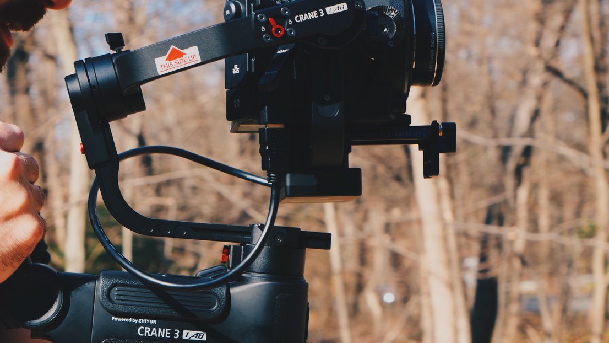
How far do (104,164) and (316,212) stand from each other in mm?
10042

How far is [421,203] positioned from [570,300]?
7.18 metres

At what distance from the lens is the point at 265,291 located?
135cm

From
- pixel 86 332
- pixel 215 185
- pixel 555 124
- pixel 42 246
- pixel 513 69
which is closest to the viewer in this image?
pixel 86 332

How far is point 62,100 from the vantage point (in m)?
8.73

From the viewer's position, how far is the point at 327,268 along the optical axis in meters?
14.7

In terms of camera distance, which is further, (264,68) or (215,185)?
(215,185)

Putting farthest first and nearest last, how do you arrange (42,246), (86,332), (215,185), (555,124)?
(555,124), (215,185), (42,246), (86,332)

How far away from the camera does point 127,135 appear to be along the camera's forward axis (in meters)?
10.8

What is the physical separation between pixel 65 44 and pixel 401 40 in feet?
24.6

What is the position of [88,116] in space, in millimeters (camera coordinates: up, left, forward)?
(91, 353, 1293)

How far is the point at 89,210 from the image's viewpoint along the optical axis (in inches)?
56.7

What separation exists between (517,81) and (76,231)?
527cm

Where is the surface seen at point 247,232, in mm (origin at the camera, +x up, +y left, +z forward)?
(-108, 101, 1412)

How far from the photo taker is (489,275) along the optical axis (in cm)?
763

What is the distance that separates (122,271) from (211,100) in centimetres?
968

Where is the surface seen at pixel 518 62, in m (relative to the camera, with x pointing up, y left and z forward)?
(1.26, -2.47, 9.43)

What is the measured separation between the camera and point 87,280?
1.33 meters

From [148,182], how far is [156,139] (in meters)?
4.93

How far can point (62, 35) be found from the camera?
840 cm

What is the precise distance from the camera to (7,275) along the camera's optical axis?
1.13m

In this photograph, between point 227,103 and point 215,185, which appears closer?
point 227,103

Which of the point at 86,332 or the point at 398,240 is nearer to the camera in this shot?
the point at 86,332
